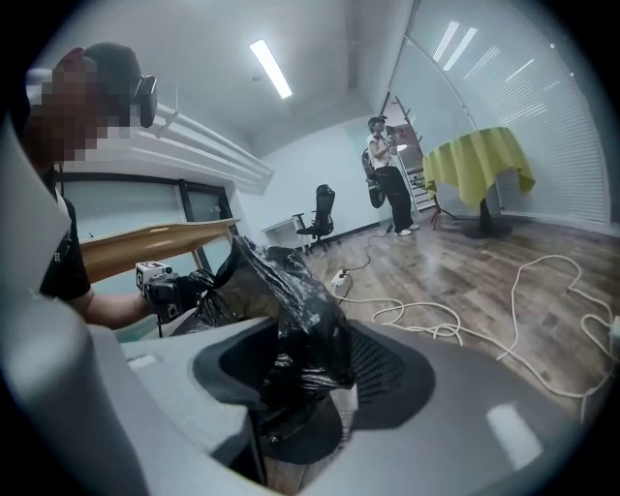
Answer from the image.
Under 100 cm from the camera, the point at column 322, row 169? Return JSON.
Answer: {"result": false}
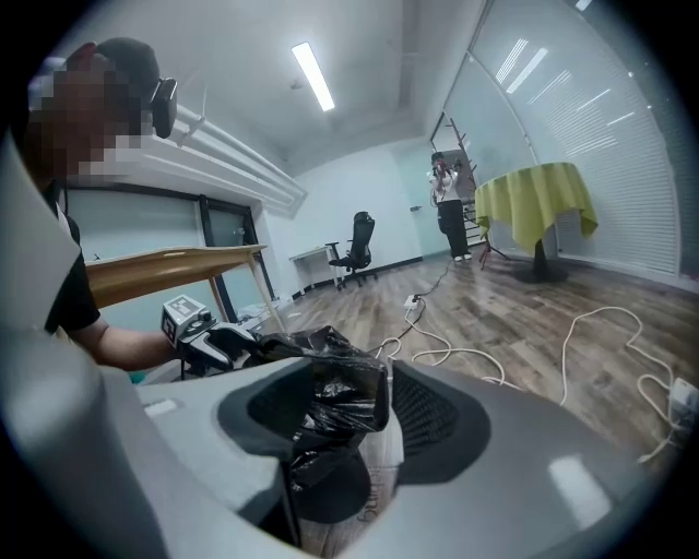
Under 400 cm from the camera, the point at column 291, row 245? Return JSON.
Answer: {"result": true}
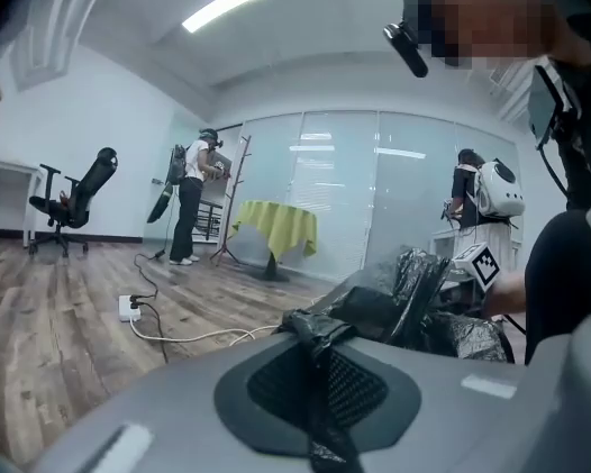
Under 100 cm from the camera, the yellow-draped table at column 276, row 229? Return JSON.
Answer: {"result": false}
